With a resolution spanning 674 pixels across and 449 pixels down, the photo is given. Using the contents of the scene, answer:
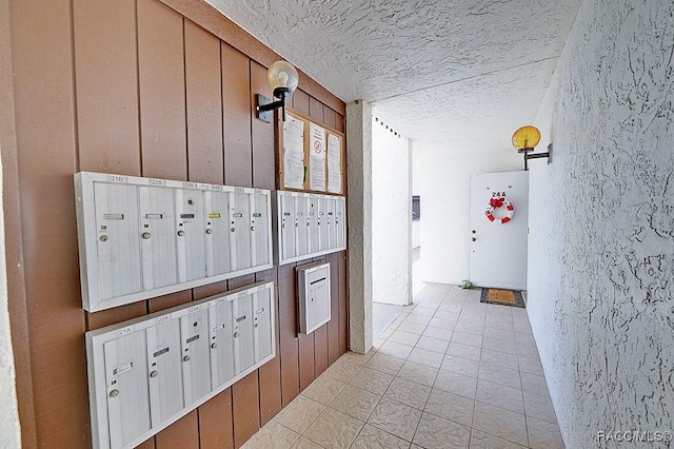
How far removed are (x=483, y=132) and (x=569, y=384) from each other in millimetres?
2789

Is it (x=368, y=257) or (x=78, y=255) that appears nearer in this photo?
(x=78, y=255)

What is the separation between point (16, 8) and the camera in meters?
0.73

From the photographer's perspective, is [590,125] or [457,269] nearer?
[590,125]

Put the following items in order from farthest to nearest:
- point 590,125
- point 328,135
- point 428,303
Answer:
point 428,303 > point 328,135 > point 590,125

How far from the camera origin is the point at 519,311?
128 inches

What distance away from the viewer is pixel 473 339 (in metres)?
2.55

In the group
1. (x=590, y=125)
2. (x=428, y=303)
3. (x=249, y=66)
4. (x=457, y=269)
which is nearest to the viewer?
(x=590, y=125)

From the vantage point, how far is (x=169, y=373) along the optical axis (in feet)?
3.31

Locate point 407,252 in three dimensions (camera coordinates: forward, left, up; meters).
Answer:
(3.55, -0.93, -0.37)

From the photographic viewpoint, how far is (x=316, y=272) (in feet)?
6.07

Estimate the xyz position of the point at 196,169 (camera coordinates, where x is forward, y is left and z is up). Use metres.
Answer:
(1.18, 0.62, 0.24)

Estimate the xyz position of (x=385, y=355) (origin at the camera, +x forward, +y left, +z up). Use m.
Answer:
(2.29, -0.42, -1.12)

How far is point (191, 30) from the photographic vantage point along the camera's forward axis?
1.15 metres

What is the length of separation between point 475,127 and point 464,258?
2.30 m

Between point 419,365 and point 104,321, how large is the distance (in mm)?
2055

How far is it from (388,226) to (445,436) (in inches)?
101

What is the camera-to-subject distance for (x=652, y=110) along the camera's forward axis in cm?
67

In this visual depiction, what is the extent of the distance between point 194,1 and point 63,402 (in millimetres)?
1541

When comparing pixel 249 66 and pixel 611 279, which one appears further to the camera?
pixel 249 66

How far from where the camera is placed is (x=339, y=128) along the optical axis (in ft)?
7.27

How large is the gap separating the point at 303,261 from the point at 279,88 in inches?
42.2

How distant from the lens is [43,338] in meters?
0.77
